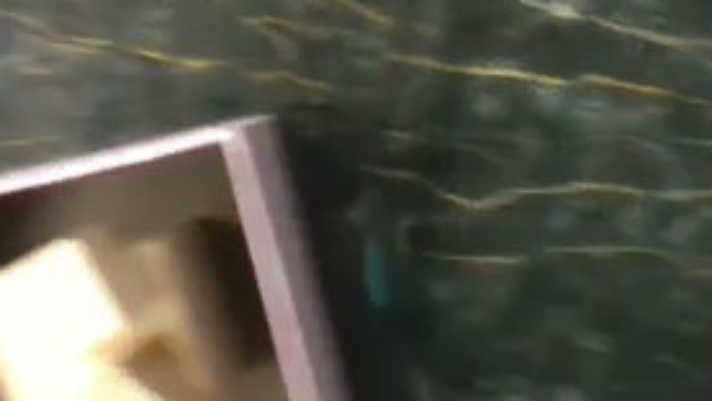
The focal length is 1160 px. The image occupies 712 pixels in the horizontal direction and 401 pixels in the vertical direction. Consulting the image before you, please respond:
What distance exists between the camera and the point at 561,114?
0.40m

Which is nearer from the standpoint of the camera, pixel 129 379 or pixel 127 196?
pixel 129 379

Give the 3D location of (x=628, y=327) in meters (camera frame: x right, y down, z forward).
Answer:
(0.097, 0.045, 0.408)

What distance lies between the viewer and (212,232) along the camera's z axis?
414 mm

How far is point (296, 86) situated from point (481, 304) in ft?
0.33

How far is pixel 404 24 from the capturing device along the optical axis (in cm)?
40.3

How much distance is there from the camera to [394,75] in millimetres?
405

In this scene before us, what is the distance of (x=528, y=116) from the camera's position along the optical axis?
0.40 m

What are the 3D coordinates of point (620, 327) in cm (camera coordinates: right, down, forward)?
(9.4, 4.5, 40.9)

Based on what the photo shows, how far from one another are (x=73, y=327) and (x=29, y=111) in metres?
0.11

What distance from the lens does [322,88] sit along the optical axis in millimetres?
408

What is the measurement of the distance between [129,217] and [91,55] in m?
0.06

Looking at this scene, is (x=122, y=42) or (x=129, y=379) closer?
(x=129, y=379)

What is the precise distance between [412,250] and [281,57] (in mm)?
82

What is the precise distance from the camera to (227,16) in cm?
40.8

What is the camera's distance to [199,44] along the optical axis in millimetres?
410

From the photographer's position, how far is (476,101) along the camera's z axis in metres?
0.40

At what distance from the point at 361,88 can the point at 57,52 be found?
107mm

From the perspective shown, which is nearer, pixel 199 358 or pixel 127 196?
pixel 199 358

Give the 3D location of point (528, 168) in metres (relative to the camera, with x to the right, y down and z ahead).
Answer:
(0.061, -0.011, 0.405)
